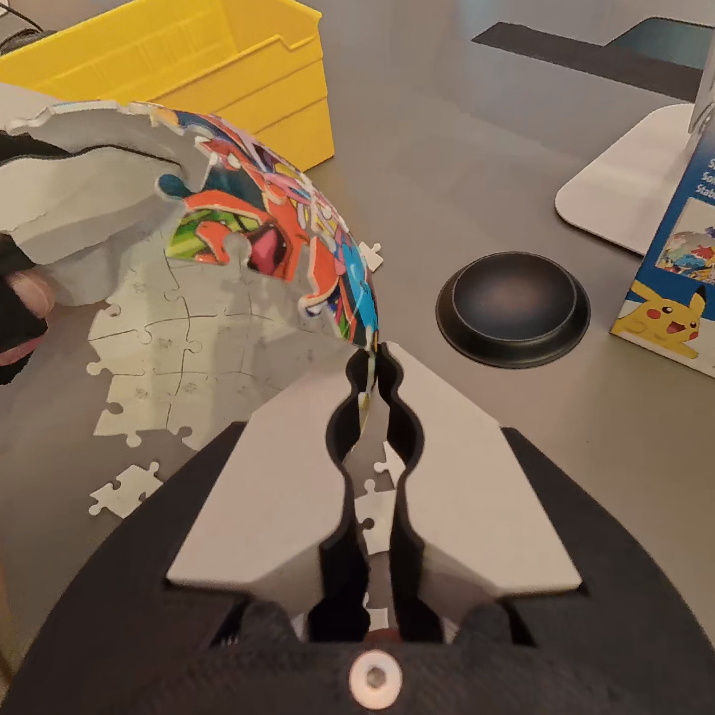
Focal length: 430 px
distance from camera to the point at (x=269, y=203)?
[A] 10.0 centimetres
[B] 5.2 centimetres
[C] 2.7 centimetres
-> A
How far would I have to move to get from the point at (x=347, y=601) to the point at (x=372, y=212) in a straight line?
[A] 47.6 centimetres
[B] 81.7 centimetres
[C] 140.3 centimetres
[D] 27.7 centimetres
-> D
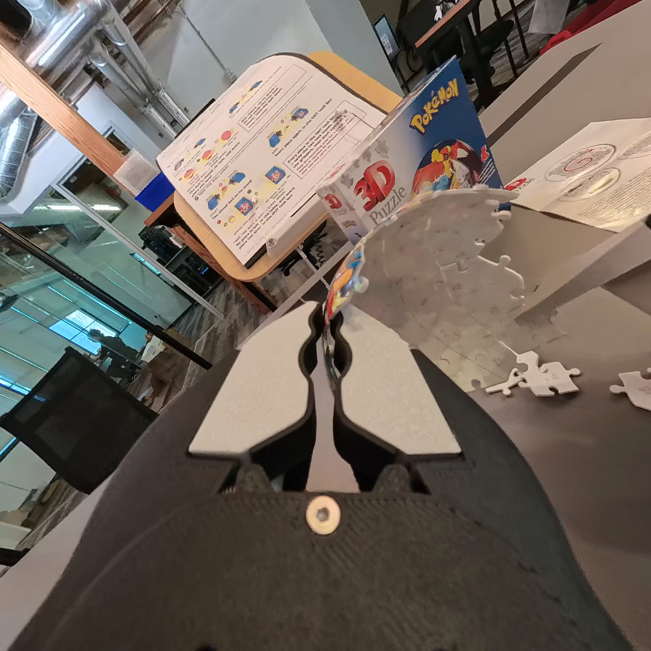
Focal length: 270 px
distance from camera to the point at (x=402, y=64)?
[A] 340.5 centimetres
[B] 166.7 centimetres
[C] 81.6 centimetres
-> A
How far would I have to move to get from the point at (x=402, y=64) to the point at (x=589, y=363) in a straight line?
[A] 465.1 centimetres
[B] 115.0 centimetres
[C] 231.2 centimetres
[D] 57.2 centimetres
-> A
